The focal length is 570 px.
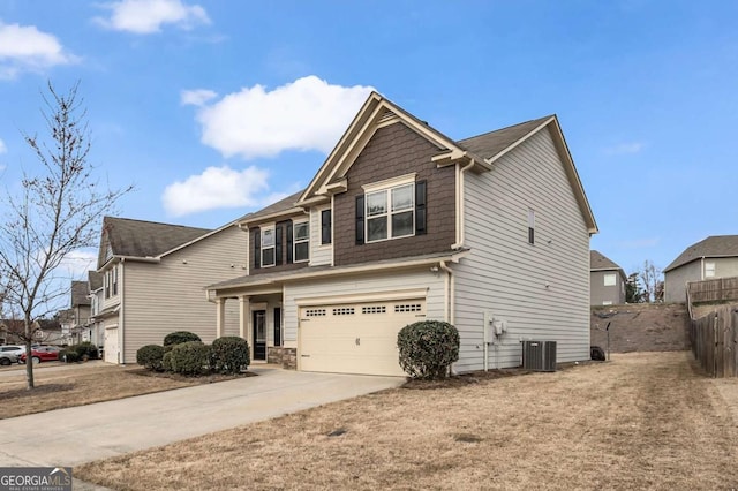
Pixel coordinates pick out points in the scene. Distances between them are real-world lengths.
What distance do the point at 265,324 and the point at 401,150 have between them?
10.3 metres

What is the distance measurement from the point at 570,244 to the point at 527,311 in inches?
187

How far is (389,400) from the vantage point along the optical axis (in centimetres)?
1073

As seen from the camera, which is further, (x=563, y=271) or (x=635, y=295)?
(x=635, y=295)

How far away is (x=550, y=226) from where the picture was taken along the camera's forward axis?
19.4 m

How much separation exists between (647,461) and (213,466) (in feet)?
15.8

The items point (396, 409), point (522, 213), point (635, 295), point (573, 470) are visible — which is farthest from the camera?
point (635, 295)

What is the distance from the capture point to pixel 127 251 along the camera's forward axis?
27.3 m

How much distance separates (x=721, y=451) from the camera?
6316mm

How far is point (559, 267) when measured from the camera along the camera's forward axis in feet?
65.7

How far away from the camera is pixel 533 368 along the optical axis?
16297 mm

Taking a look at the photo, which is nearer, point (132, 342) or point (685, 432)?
point (685, 432)

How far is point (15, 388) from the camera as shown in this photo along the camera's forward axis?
15.8 m

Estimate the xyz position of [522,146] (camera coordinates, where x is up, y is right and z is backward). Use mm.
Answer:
(3048, 4760, -17500)

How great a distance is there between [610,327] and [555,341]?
17.4 m

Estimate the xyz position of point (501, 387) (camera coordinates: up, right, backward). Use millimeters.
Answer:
(-3039, 2817, -12078)

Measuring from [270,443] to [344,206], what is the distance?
1035 cm

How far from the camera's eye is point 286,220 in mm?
21500

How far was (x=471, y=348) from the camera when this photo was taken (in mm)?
14523

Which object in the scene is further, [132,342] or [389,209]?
[132,342]

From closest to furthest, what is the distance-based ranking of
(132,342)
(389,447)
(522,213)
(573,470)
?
(573,470)
(389,447)
(522,213)
(132,342)

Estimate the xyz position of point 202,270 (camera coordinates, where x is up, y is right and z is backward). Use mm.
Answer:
(-1302, -8749, -29719)

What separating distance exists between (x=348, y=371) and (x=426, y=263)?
4188mm
